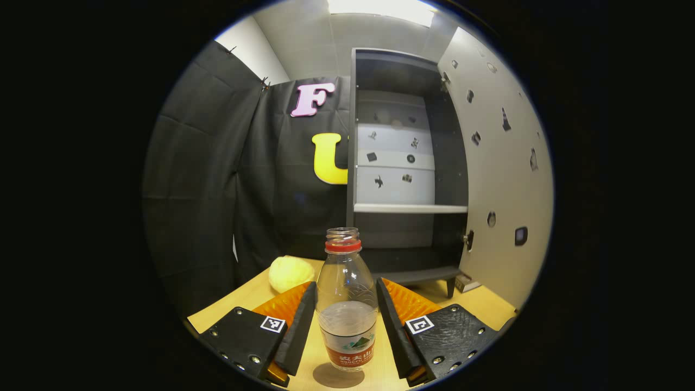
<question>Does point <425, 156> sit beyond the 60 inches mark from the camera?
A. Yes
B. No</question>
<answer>B.</answer>
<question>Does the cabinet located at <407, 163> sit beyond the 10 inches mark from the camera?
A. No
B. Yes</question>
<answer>B.</answer>
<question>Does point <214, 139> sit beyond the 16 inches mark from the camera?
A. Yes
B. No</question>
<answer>A.</answer>
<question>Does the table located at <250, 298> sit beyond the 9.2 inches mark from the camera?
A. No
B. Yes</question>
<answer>B.</answer>
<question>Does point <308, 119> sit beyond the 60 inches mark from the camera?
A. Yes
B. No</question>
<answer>B.</answer>
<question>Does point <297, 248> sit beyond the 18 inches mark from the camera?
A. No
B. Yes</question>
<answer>B.</answer>
